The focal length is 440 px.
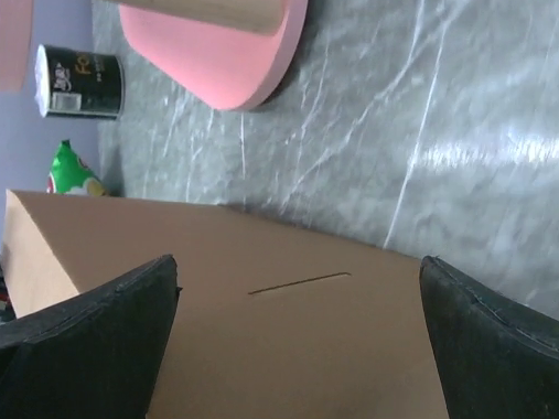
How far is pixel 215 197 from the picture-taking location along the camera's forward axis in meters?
0.463

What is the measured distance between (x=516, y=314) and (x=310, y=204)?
9.94 inches

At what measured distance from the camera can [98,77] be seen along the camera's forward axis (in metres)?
0.659

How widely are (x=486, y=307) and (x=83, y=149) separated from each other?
863 millimetres

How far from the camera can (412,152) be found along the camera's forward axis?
0.843 feet

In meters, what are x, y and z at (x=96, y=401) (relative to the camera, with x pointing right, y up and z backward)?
(-0.040, -0.042, -0.098)

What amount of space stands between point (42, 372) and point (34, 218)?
225 millimetres

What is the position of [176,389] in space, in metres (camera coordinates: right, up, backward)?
(-0.031, -0.056, -0.136)

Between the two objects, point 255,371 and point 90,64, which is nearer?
point 255,371

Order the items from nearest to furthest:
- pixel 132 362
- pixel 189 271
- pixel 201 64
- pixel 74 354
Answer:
pixel 74 354, pixel 132 362, pixel 189 271, pixel 201 64

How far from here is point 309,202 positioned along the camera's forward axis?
34.0cm

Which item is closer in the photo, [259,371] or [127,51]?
[259,371]

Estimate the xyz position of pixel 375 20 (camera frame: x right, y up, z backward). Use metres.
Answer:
(0.062, 0.122, -0.275)

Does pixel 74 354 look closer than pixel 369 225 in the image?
Yes

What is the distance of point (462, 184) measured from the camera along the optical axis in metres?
0.232

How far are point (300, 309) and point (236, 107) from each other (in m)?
0.221

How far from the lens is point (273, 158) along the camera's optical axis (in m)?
0.375

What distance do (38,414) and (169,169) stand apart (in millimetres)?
497

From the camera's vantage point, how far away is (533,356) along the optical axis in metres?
0.070

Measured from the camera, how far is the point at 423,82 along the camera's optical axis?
24.8 cm

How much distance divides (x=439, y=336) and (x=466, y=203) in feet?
0.412

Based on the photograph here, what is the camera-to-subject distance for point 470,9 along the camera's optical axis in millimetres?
222

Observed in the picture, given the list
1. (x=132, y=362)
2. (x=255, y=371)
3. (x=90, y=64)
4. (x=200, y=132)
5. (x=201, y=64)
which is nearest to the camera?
(x=132, y=362)
